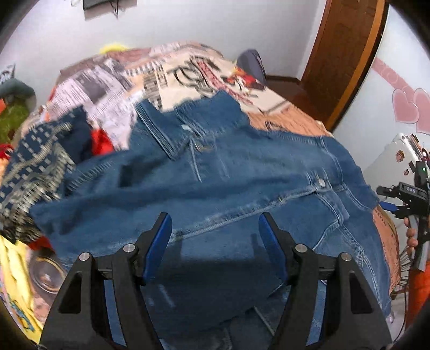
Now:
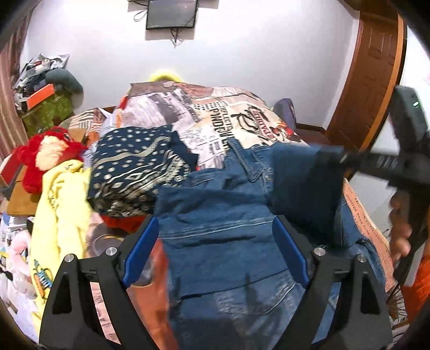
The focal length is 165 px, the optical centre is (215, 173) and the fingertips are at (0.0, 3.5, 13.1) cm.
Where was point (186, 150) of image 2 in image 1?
[89, 135]
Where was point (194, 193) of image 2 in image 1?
[61, 208]
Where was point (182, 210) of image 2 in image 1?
[61, 230]
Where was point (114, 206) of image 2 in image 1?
[18, 233]
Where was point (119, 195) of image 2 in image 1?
[14, 221]
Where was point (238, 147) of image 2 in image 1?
[149, 112]
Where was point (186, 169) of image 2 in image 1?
[71, 167]
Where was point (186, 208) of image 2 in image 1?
[65, 227]
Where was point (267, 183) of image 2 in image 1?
[197, 156]
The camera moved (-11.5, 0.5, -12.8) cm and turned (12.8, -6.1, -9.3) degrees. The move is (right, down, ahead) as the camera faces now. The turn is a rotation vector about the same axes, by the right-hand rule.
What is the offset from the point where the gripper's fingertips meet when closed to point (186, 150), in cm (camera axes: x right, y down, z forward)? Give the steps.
Match in image 1: (89, 135)
Lens distortion: too large to triangulate
Depth ~ 34.5 cm
Right of the camera = (x - centre x) * depth / focal length = (186 - 215) * 34.5 / 165 = -6.1 cm
Down from the camera = (y - centre y) * depth / focal length = (150 - 173) * 34.5 / 165 = -4.8 cm
From the fingertips = (right, down, depth) - fingertips = (-6.1, -4.8, 34.5) - (0.0, 3.5, 13.1) = (-6.1, -8.3, 21.4) cm
Between the fingers? no
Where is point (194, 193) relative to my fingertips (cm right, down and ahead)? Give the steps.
Match in image 1: (61, 208)
Lens distortion: too large to triangulate
Depth ~ 24.5 cm
Right of the camera = (x - centre x) * depth / focal length = (194 - 215) * 24.5 / 165 = -3.1 cm
Down from the camera = (y - centre y) * depth / focal length = (193 - 173) * 24.5 / 165 = 3.0 cm
From the fingertips = (right, down, depth) - fingertips = (-3.1, 3.0, 24.5) - (0.0, 3.5, 13.1) = (-3.1, -0.5, 11.4) cm
Between the fingers? no
